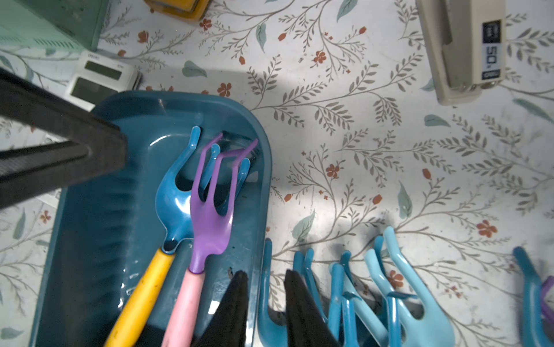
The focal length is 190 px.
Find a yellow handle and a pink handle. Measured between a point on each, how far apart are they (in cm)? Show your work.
Yellow handle: at (127, 328), depth ≈ 17.3 cm
Pink handle: at (181, 329), depth ≈ 16.6 cm
Difference in the image plane ≈ 5.1 cm
Depth difference = 17.3 − 16.6 = 0.7 cm
Distance = √(difference in the image plane² + depth difference²) = √(5.1² + 0.7²) = 5.1 cm
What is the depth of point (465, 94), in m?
0.178
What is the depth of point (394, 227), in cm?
18.6
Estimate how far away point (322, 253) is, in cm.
19.0
